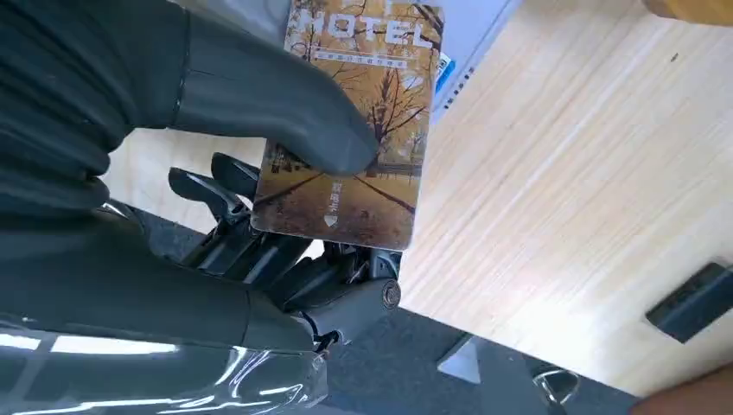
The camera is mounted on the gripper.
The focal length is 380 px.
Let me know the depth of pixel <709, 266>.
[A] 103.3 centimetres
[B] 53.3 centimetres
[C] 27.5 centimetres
[C] 27.5 centimetres
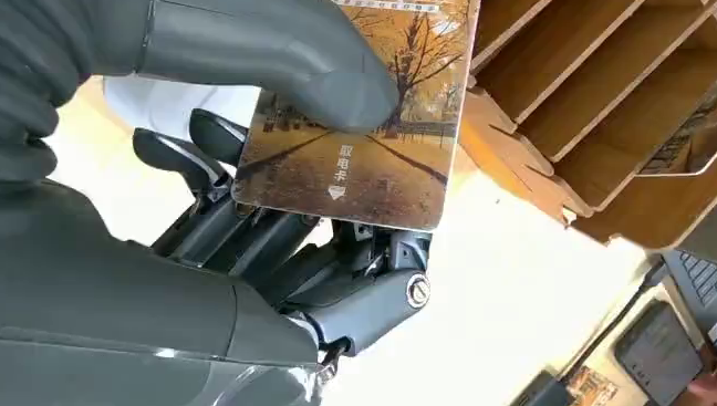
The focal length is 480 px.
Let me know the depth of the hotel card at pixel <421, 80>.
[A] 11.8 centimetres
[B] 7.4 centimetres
[A] 11.8 centimetres
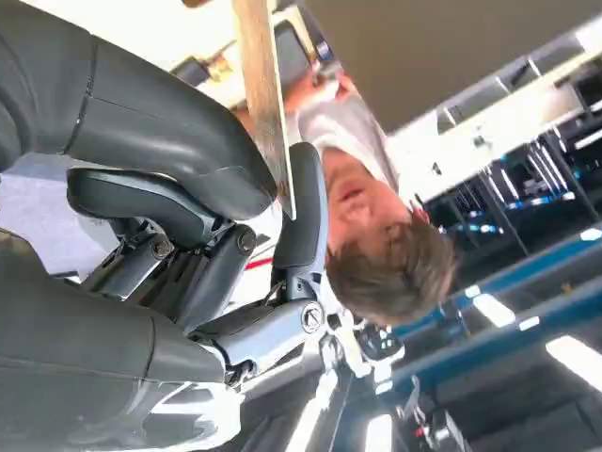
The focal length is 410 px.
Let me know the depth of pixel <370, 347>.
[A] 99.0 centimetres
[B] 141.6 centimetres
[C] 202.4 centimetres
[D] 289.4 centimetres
[C] 202.4 centimetres
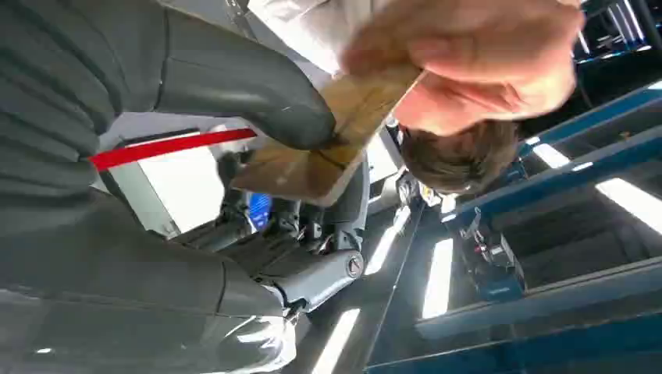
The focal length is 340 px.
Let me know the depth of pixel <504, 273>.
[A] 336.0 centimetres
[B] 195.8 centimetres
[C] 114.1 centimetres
[B] 195.8 centimetres
